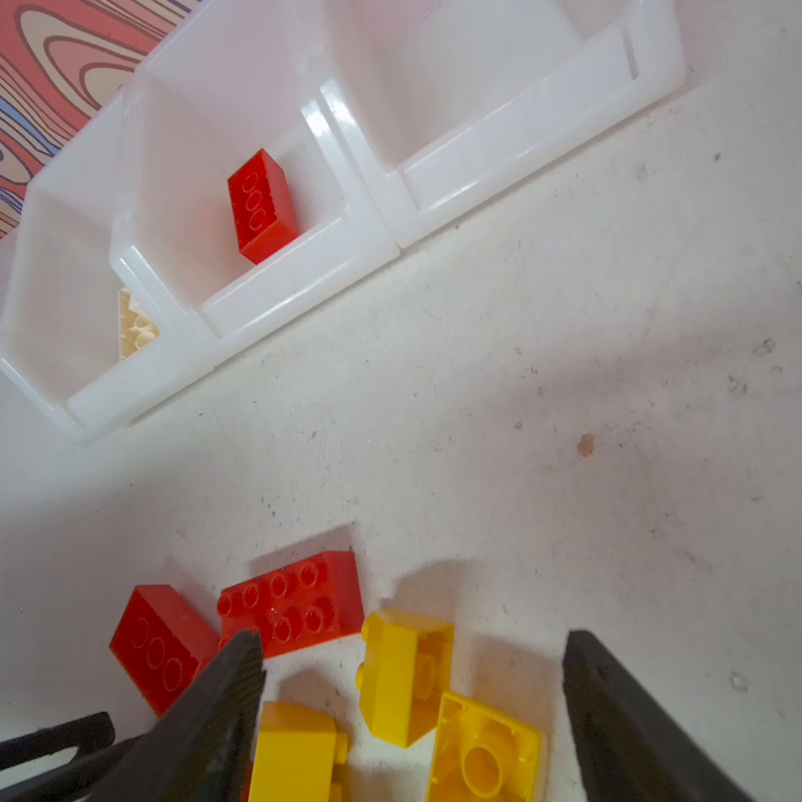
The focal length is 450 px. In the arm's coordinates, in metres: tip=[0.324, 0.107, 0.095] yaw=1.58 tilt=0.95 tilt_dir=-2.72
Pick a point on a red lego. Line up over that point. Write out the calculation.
Red lego: pixel (166, 644)
Spot straight below the gripper: (514, 627)
Gap right in the image ≈ -0.159 m
Gap up in the image ≈ -0.010 m
Image right, in the arm's axes = (cos(yaw), sin(yaw)) = (cos(1.58), sin(1.58)) = (-0.009, 1.000)
Image up, in the arm's axes = (-sin(yaw), cos(yaw)) = (-1.000, -0.009)
Move = gap right · image right + gap up · image up = -0.159 · (-0.009, 1.000) + (-0.010) · (-1.000, -0.009) = (0.011, -0.159) m
New position = tip + move = (0.324, 0.107) + (0.011, -0.159) = (0.335, -0.052) m
Distance to move = √(0.011² + (-0.159)²) = 0.159 m
Lined up to begin with (within 0.02 m)? 0.159 ≥ 0.02, so no
